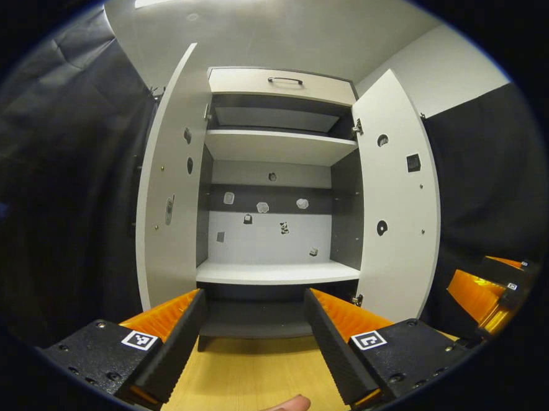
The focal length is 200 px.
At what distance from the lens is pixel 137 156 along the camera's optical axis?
2.646 ft

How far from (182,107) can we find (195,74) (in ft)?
0.421

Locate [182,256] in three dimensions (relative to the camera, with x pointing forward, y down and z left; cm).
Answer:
(36.2, 11.9, 18.6)

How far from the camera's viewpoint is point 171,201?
1.011 feet

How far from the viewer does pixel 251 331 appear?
0.497 metres

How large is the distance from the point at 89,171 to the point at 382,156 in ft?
3.132

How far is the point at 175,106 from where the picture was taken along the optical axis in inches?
10.54

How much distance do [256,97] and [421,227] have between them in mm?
572

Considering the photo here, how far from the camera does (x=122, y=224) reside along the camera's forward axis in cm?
71.5

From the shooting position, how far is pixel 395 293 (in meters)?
0.343

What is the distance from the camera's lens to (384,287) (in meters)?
0.385

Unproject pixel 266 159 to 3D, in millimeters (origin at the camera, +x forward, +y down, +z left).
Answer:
(725, -198, 29)

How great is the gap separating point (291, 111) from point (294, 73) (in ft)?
0.525

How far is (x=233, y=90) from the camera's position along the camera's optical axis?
473 millimetres

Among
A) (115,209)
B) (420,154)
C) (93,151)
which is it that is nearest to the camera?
(420,154)

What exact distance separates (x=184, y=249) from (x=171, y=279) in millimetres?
95

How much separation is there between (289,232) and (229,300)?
41.3 cm

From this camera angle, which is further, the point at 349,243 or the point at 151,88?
the point at 151,88

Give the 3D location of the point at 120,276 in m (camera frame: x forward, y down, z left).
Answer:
(0.661, 0.380, 0.701)

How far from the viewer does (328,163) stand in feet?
2.418

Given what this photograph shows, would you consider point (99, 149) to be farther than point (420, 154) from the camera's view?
Yes

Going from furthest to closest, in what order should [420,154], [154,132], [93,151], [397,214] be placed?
[93,151]
[397,214]
[420,154]
[154,132]
